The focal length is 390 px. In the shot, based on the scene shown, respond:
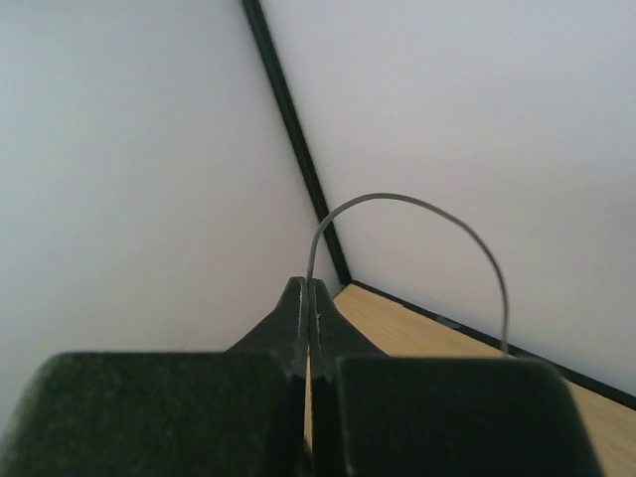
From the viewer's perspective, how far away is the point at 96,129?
0.67m

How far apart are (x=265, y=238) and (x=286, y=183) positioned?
14.1cm

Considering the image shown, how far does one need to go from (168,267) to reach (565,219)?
71.6 centimetres

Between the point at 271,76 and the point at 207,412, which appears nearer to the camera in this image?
the point at 207,412

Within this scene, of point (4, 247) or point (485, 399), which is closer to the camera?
point (485, 399)

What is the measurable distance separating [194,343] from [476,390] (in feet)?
3.01

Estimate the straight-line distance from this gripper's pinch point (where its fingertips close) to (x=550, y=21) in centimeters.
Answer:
47.4

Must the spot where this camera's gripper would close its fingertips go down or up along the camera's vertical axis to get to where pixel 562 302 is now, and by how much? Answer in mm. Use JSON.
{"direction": "down", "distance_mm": 84}

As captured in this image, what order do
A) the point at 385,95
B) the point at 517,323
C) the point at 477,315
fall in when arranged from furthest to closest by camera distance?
the point at 477,315 → the point at 517,323 → the point at 385,95

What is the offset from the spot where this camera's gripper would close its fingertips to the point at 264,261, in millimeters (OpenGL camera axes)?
(-130, -32, -802)

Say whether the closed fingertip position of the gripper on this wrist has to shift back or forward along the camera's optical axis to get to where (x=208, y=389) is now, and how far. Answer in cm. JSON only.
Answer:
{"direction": "back", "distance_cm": 11.8}

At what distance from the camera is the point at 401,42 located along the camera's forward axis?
0.59 m

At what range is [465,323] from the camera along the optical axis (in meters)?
0.86

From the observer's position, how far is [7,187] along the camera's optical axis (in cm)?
61.1

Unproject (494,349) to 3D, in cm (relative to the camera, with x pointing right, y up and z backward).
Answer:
(34.8, -21.7, -77.7)

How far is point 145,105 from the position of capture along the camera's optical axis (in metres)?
0.71

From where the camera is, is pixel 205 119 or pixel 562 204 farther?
pixel 205 119

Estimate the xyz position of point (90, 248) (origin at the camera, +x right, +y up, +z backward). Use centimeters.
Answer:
(-41.8, -1.4, -70.4)

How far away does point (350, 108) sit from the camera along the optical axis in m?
0.75

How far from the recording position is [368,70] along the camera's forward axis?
66.8cm

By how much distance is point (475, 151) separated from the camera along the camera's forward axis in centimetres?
60.2

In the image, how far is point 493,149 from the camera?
0.58 m

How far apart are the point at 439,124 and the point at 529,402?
64.8cm

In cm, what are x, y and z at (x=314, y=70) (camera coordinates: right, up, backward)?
(-1.2, 33.8, -76.8)

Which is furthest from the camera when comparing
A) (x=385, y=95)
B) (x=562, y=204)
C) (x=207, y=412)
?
(x=385, y=95)

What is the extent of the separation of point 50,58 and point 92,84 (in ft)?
0.21

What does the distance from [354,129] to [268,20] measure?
28.5cm
